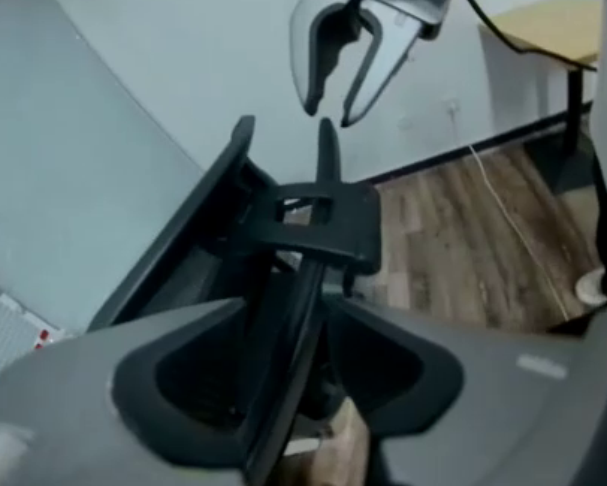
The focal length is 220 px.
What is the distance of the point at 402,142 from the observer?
124.2 cm

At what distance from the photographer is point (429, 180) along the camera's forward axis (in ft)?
4.37

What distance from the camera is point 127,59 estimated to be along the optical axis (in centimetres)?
74.1

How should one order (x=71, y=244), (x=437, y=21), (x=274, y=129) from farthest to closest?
(x=274, y=129)
(x=71, y=244)
(x=437, y=21)

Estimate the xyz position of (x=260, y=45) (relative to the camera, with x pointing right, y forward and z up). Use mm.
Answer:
(-179, 780, 911)

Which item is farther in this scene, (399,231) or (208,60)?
(399,231)

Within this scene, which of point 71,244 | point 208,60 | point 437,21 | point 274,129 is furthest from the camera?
point 274,129

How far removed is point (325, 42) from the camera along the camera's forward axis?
0.488 feet

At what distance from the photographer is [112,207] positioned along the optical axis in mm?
730

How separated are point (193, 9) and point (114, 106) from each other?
0.61 m

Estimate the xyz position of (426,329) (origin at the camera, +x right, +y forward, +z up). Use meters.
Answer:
(0.036, 0.063, -0.026)

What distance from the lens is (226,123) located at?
1.12 meters

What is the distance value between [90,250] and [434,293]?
148.8 cm

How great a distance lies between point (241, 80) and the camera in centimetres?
91.8

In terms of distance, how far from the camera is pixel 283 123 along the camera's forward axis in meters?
1.13

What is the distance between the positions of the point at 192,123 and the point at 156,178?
466 mm

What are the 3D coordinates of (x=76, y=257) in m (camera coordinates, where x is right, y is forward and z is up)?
(-0.827, 0.612, -0.104)

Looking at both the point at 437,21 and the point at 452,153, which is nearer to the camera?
the point at 437,21

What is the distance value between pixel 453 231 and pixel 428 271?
0.26m

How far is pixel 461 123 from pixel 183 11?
1.65 meters

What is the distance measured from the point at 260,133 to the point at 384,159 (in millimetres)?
799

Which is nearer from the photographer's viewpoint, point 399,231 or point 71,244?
point 71,244

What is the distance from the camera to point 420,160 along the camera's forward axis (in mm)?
1329
